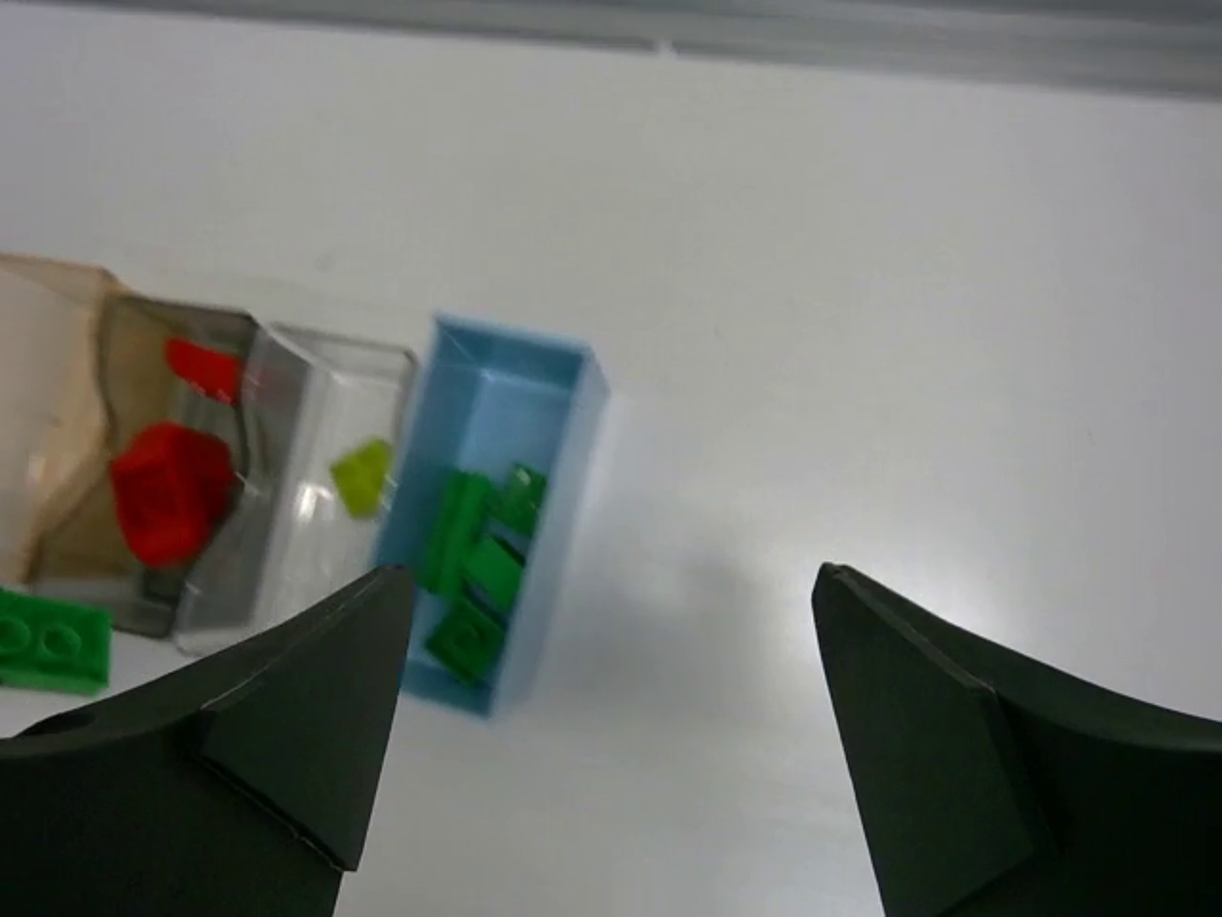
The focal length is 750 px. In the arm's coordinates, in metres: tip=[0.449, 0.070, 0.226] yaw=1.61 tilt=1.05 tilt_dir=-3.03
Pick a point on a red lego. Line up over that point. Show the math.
Red lego: pixel (172, 482)
Where the gripper would land: (674, 600)
Offset right in the picture ≈ -0.241 m
Offset up in the picture ≈ 0.057 m
Picture right, in the arm's axes = (cos(yaw), sin(yaw)) = (cos(1.61), sin(1.61)) = (-0.039, 0.999)
Picture up, in the arm's axes = (-sin(yaw), cos(yaw)) = (-0.999, -0.039)
Move = offset right × picture right + offset up × picture up = -0.241 × (-0.039, 0.999) + 0.057 × (-0.999, -0.039) = (-0.048, -0.243) m
New position = tip + move = (0.449, 0.070) + (-0.048, -0.243) = (0.401, -0.173) m
Length of the move = √((-0.048)² + (-0.243)²) = 0.248 m
Lined up before moving (within 0.02 m)? 0.248 ≥ 0.02, so no
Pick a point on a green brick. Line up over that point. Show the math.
Green brick: pixel (52, 640)
Where the gripper would land: (674, 600)
Offset right in the picture ≈ -0.213 m
Offset up in the picture ≈ -0.016 m
Picture right, in the arm's axes = (cos(yaw), sin(yaw)) = (cos(1.61), sin(1.61)) = (-0.039, 0.999)
Picture up, in the arm's axes = (-sin(yaw), cos(yaw)) = (-0.999, -0.039)
Move = offset right × picture right + offset up × picture up = -0.213 × (-0.039, 0.999) + (-0.016) × (-0.999, -0.039) = (0.024, -0.212) m
New position = tip + move = (0.449, 0.070) + (0.024, -0.212) = (0.473, -0.142) m
Length of the move = √(0.024² + (-0.212)²) = 0.213 m
Lined up before moving (within 0.02 m)? 0.213 ≥ 0.02, so no
